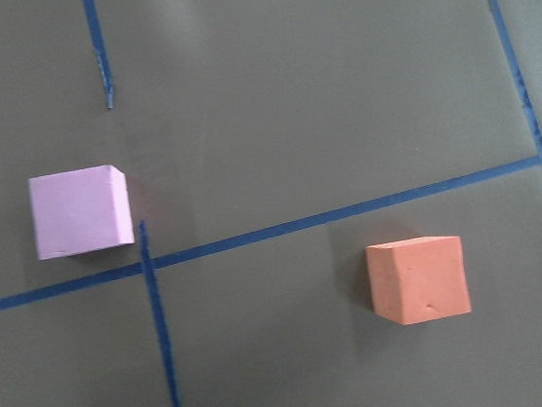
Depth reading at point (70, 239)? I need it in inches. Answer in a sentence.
The photo places point (70, 239) at a depth of 13.2 in.
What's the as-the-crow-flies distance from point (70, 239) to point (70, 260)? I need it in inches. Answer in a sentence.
distance from point (70, 239) to point (70, 260) is roughly 2.4 in
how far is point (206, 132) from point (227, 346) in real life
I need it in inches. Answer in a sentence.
A straight line from point (227, 346) to point (206, 132) would be 7.6 in long.
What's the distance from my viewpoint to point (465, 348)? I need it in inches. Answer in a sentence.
Point (465, 348) sits 17.1 in from the camera.
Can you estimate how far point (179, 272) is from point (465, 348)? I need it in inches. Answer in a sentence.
A string stretched from point (465, 348) to point (179, 272) would measure 10.9 in.
